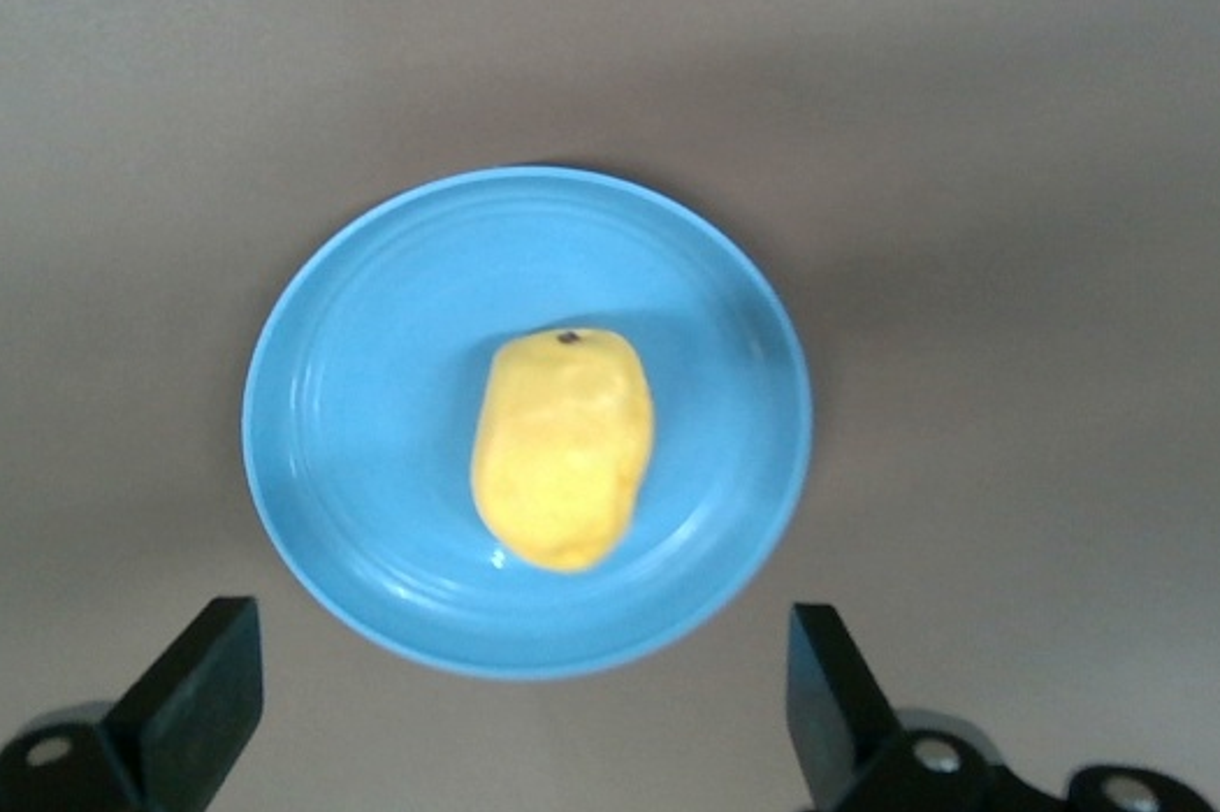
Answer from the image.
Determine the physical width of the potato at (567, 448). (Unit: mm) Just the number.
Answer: 56
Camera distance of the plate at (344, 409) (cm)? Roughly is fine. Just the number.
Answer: 32
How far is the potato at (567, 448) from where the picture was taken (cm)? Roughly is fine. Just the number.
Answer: 29
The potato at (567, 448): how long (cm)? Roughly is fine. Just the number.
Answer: 8
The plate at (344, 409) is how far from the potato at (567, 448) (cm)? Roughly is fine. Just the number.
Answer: 9
